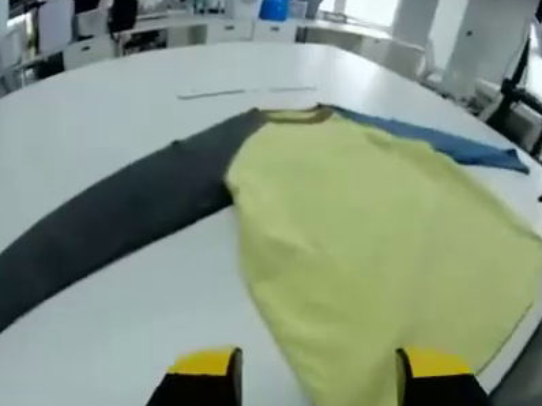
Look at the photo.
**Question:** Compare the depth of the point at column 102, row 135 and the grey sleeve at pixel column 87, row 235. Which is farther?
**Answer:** The point at column 102, row 135

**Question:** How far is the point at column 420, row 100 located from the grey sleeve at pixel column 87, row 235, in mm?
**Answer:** About 745 mm

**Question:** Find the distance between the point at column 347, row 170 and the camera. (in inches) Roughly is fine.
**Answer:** About 13 in

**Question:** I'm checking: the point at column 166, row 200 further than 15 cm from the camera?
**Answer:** Yes

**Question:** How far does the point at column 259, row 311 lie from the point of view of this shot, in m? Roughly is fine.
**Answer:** About 0.19 m

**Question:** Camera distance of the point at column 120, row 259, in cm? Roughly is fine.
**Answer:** About 22 cm

